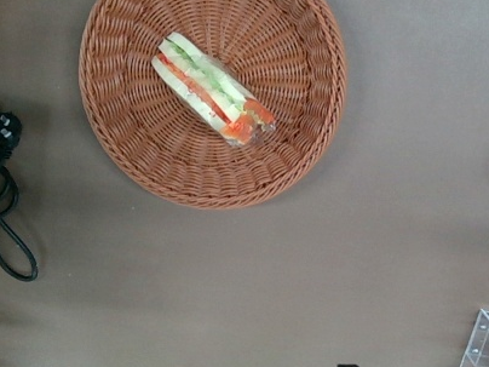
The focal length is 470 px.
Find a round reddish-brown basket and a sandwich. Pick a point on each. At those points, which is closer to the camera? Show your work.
Round reddish-brown basket: at (276, 155), depth ≈ 56.8 cm
Sandwich: at (213, 91), depth ≈ 46.5 cm
Comparison: 46.5 < 56.8
Closer to the camera: sandwich
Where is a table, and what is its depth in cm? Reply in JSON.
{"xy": [276, 294], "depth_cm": 65.3}
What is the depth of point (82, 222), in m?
0.619
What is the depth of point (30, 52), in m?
0.554
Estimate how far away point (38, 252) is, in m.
0.632
